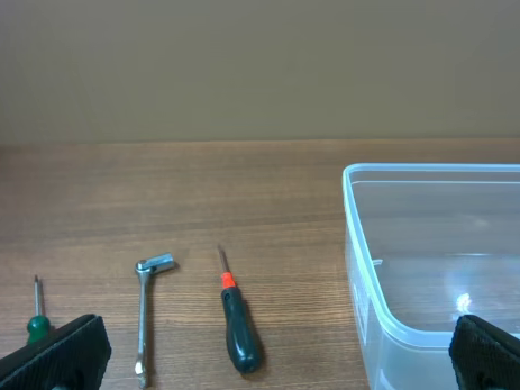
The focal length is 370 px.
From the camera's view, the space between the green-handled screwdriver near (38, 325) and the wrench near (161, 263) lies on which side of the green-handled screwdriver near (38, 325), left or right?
Right.
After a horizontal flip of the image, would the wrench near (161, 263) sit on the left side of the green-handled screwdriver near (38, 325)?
Yes.
